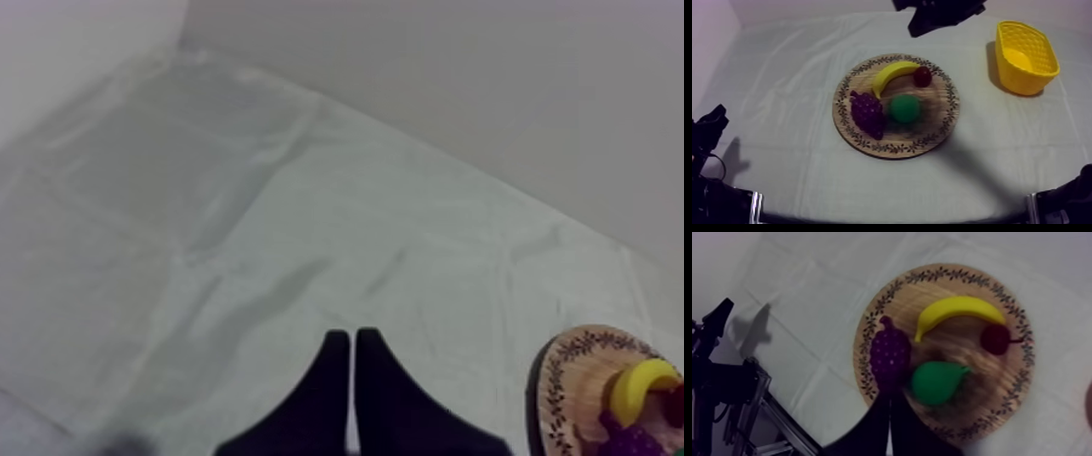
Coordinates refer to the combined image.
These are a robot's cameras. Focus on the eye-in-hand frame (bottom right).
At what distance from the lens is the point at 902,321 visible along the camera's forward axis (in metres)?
0.396

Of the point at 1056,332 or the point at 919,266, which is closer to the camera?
the point at 1056,332

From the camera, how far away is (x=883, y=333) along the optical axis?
14.03 inches

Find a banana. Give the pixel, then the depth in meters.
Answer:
[957,312], 0.352 meters

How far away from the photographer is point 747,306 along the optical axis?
0.539 m

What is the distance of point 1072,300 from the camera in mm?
315

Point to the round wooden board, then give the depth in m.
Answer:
(876, 310), 0.411 m

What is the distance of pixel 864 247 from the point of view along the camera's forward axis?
44.5cm

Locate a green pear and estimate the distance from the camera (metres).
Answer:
(936, 382), 0.316 metres

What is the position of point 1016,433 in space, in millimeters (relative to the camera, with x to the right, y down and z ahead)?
(190, 142, 318)

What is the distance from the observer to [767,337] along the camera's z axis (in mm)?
496

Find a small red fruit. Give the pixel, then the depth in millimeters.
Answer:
[995,338], 311 millimeters

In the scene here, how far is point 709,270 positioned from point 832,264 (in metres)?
0.667

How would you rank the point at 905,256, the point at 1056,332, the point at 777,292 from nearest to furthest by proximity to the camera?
1. the point at 1056,332
2. the point at 905,256
3. the point at 777,292

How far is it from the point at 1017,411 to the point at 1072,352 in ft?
0.455

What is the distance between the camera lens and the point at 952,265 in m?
0.377

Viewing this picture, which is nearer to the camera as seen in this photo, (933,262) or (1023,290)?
(1023,290)

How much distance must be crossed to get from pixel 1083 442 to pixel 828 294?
565mm

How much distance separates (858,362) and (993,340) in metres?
0.229

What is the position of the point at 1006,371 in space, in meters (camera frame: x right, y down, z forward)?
(0.168, 0.041, 0.332)

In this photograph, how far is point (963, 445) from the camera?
1.113 feet
